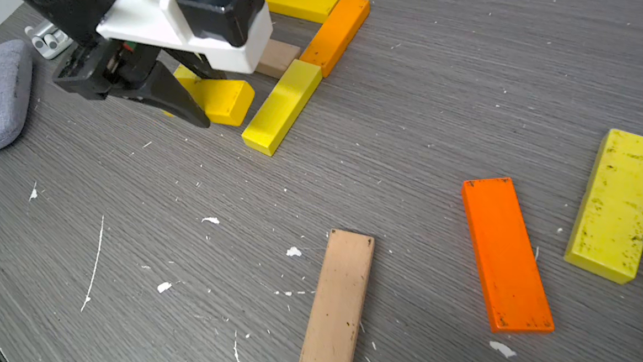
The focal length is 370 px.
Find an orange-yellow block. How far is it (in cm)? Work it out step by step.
Pixel: (517, 304)
Edge pixels: (476, 263), (532, 251)
Size in the image = sqrt((532 - 476)**2 + (263 - 251)**2) = 57 px
Actual size ~ 3.3 cm
Depth = focal length * actual size / size in the image = 370 * 3.3 / 57 = 21.4 cm
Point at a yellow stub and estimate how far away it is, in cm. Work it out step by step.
Pixel: (606, 242)
Edge pixels: (597, 274), (638, 136)
Size in the image = sqrt((638 - 597)**2 + (274 - 136)**2) = 144 px
Actual size ~ 8.9 cm
Depth = focal length * actual size / size in the image = 370 * 8.9 / 144 = 22.9 cm
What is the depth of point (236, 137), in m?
0.343
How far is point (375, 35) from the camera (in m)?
0.349
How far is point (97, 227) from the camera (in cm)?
34.4
